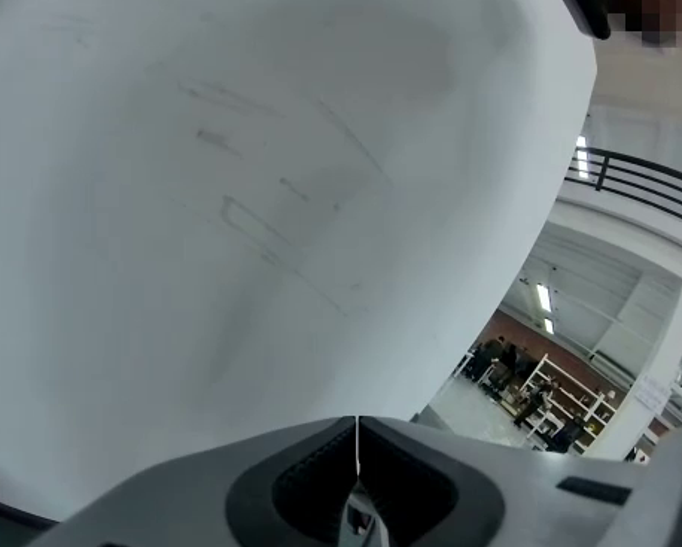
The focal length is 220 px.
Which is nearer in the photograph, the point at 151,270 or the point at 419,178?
the point at 151,270

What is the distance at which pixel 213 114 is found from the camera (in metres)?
0.168

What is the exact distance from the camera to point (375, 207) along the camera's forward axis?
9.83 inches

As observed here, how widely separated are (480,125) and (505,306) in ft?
20.881

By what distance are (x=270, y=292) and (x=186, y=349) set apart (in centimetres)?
11.3

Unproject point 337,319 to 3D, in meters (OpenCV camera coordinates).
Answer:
(-0.005, 0.059, 0.283)

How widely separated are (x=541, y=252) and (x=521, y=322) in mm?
2883

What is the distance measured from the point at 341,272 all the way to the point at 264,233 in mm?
96

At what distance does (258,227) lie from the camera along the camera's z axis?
0.677 feet

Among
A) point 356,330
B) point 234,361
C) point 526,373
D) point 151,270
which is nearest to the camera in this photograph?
point 151,270

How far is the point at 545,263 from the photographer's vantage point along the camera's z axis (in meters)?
2.747

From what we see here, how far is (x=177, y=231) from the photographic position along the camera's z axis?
0.180 metres

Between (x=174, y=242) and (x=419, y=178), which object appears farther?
(x=419, y=178)

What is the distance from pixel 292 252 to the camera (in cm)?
22.8

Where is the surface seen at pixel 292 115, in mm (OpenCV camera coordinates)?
(-45, -145, 187)

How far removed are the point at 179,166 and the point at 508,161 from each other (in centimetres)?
46.8

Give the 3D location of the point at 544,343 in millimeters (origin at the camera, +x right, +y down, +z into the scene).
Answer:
(4881, 1542, 4039)

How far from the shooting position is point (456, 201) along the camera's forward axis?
30.0 cm

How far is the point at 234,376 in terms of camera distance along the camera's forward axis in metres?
0.247

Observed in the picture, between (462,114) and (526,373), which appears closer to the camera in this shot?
(462,114)

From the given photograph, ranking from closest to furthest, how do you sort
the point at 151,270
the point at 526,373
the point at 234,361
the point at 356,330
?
the point at 151,270 → the point at 234,361 → the point at 356,330 → the point at 526,373

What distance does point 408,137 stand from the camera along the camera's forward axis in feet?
0.775

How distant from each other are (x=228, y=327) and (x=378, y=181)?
22.5cm
